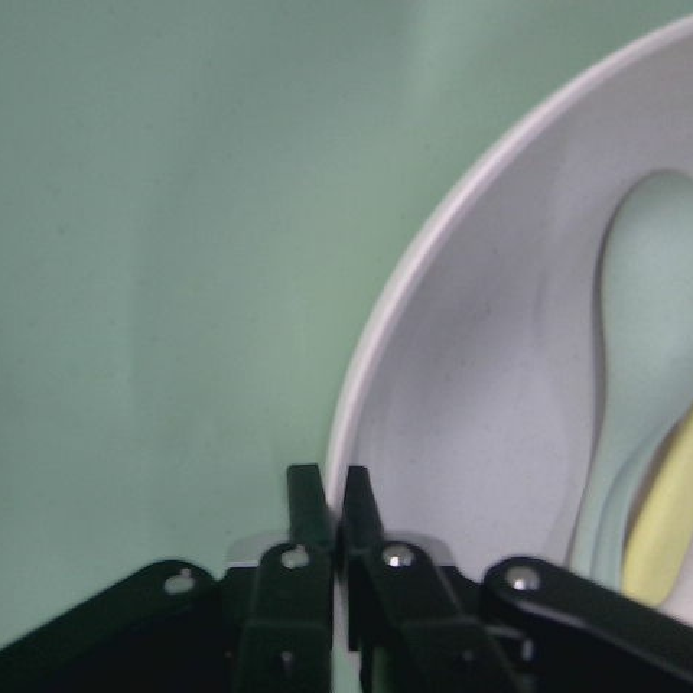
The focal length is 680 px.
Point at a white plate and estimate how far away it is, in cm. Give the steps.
Location: (468, 410)
Edges: (426, 531), (641, 39)
Span in the image = √((641 - 426)² + (531 - 39)²) = 537 px
Actual span ≈ 13.2 cm
Depth = focal length × actual span / span in the image = 680 × 13.2 / 537 = 16.7 cm
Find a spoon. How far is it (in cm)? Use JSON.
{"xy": [664, 260], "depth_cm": 17.6}
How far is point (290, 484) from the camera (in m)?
0.144
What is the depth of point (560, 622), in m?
0.096
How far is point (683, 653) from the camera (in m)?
0.088
